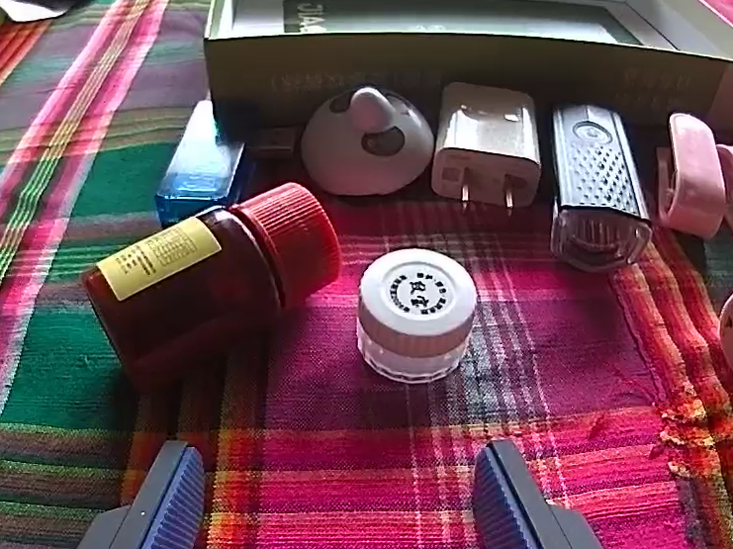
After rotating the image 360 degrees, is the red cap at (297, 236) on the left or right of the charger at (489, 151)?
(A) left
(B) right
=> (A)
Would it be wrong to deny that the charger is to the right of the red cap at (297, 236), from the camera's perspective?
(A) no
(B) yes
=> (B)
